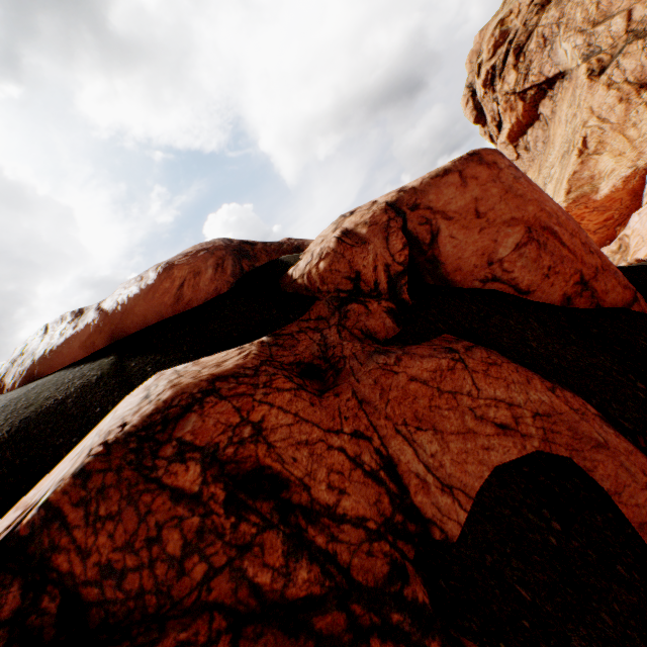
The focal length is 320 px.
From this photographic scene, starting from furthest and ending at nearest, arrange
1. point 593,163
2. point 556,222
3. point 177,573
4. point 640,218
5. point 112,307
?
point 593,163, point 640,218, point 112,307, point 556,222, point 177,573

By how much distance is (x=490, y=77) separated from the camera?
3161 centimetres

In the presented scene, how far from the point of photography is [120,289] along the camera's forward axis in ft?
25.8

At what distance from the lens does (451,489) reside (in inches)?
158

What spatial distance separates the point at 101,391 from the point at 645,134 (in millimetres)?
32695

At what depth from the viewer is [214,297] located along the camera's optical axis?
7.28 m

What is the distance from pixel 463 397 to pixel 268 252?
664cm

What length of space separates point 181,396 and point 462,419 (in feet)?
12.1

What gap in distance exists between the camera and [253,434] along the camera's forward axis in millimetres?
3539

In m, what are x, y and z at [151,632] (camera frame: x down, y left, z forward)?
(2.49, 1.39, 2.61)

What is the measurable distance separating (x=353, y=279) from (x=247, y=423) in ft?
11.4

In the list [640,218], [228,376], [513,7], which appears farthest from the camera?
[513,7]

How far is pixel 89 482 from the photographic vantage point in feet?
10.00

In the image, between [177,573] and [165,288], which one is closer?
[177,573]

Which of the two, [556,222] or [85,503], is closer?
[85,503]

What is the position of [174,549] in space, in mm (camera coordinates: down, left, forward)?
(1936, 1277, 2771)

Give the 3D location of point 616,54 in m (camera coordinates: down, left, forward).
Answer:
(-18.84, -20.47, 22.62)

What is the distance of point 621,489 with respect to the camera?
4078 millimetres

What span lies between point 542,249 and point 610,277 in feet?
5.68

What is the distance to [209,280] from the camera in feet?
24.2

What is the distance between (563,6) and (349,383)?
38081 millimetres

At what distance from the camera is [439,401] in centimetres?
458
